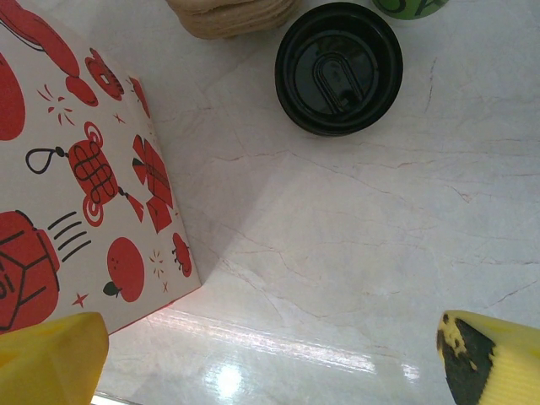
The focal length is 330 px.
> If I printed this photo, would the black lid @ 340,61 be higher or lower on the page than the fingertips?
Higher.
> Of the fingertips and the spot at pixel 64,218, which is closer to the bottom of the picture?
The fingertips.
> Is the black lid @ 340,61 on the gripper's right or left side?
Right.
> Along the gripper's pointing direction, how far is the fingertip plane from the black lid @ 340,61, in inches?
About 8.1 in.
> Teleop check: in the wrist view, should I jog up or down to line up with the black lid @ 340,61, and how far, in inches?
Up 2.3 in.
